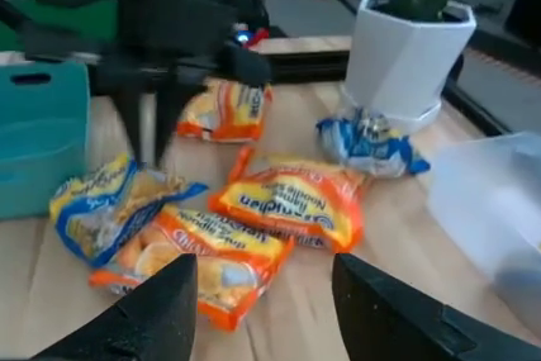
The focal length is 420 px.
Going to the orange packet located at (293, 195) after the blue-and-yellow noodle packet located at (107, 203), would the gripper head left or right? right
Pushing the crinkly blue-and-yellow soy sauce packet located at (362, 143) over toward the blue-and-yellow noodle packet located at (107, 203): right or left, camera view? left
